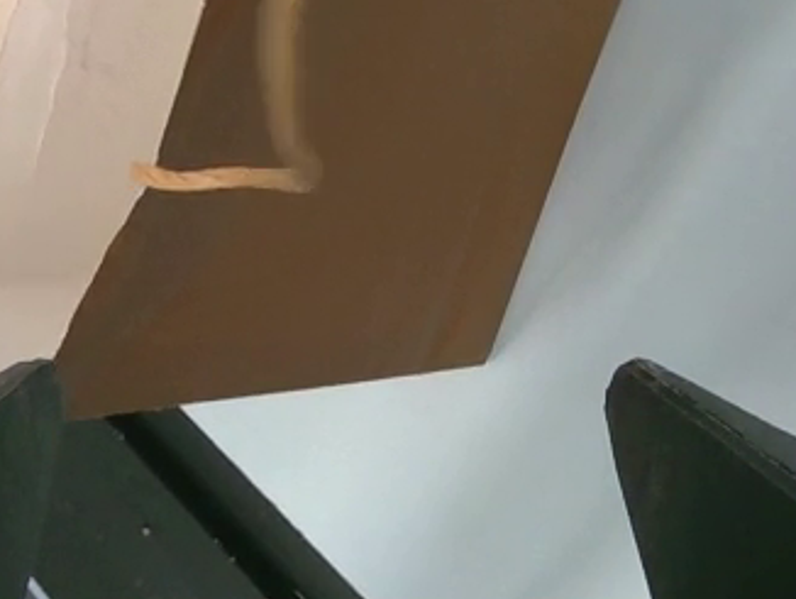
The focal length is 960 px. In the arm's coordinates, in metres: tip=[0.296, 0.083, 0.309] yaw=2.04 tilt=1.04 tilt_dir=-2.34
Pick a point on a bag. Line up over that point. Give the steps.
Bag: at (365, 13)
Going straight down, the gripper lands at: (679, 334)
Error right in the picture ~ -0.034 m
Error up in the picture ~ 0.082 m
Picture right, in the arm's axes = (cos(yaw), sin(yaw)) = (cos(2.04), sin(2.04)) = (-0.452, 0.892)
Picture up, in the arm's axes = (-sin(yaw), cos(yaw)) = (-0.892, -0.452)
Move = error right * picture right + error up * picture up = -0.034 * (-0.452, 0.892) + 0.082 * (-0.892, -0.452) = (-0.058, -0.067) m
Target = tip + move = (0.296, 0.083) + (-0.058, -0.067) = (0.238, 0.016) m
Distance to move = sqrt((-0.058)**2 + (-0.067)**2) = 0.089 m
Already lined up (within 0.02 m)? 0.089 >= 0.02, so no
